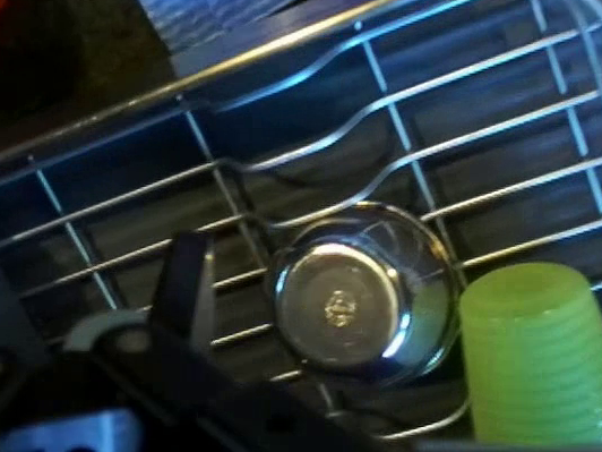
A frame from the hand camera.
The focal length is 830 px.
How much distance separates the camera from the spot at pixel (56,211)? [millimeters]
Roughly 421 millimeters from the viewpoint.

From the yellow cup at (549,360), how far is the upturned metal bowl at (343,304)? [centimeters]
It comes to 8.8 centimeters.

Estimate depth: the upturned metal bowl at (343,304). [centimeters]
Approximately 34.6 centimeters.

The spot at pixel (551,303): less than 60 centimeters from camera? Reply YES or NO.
YES

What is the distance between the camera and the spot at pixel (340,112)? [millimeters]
It's 395 millimeters away.

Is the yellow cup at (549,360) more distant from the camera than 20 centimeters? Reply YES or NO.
YES

